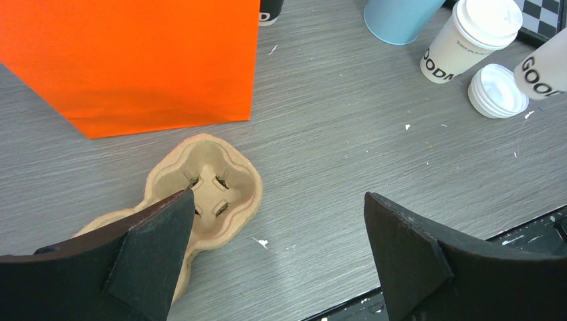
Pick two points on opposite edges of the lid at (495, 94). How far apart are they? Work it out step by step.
Physical span ≈ 8.6 cm
Endpoints: (480, 69), (509, 116)
Apparent span = √((509 - 480)² + (116 - 69)²) = 55 px
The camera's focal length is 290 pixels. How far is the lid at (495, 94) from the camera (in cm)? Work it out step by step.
Depth = focal length · physical span / apparent span = 290 · 8.6 / 55 = 45.3 cm
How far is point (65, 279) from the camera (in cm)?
6.1
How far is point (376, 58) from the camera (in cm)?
48.0
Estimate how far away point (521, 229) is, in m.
0.418
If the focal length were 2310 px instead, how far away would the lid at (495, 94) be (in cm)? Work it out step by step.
Depth = focal length · physical span / apparent span = 2310 · 8.6 / 55 = 361.2 cm
